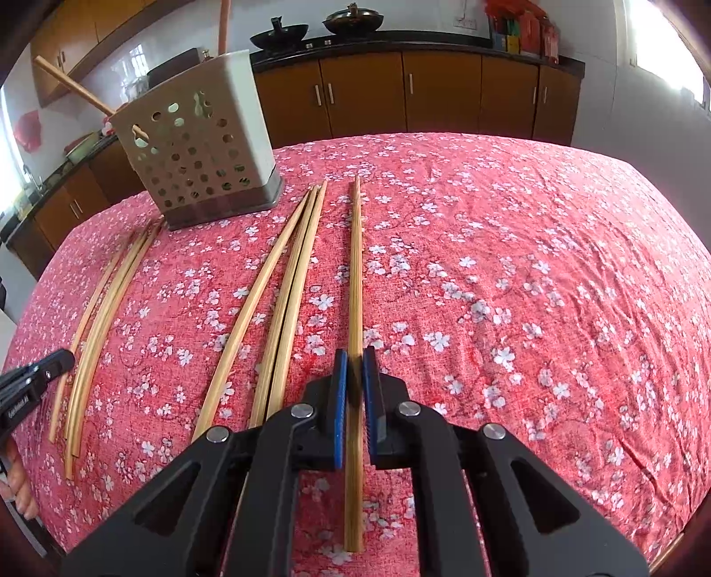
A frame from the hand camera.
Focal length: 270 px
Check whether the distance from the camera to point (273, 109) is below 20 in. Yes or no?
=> no
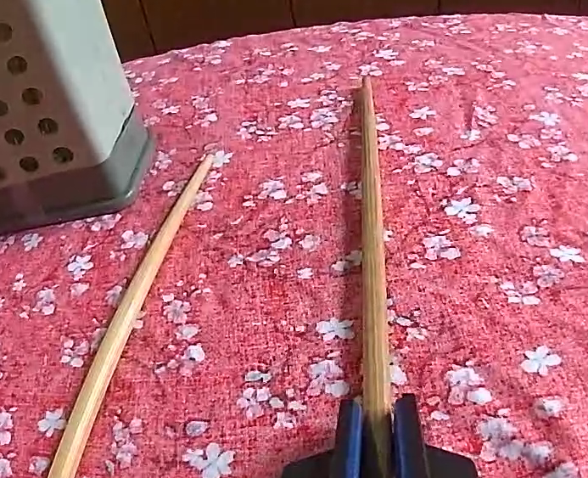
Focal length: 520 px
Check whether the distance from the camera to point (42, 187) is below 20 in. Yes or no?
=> yes
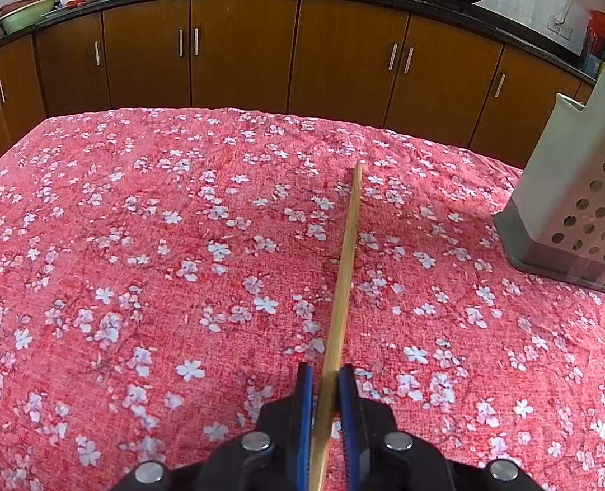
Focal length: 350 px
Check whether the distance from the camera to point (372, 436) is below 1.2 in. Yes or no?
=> no
